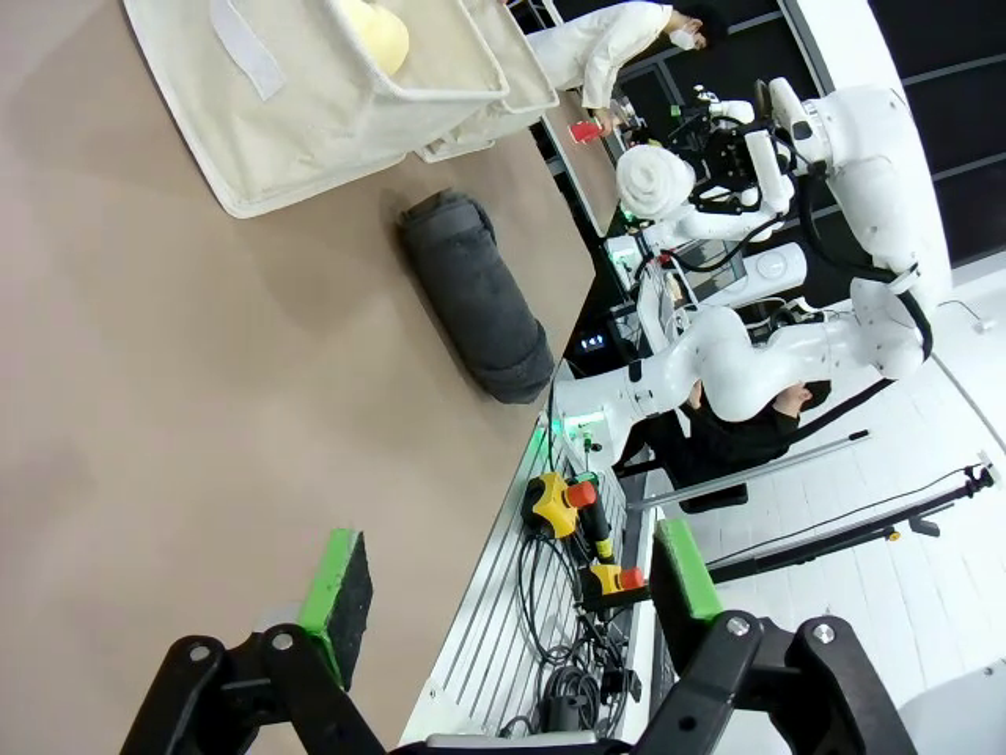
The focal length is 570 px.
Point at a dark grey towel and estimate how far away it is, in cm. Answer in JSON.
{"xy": [448, 236], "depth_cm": 47.4}
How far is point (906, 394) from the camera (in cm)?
308.7
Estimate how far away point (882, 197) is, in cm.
54.4
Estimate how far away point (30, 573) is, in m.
0.164
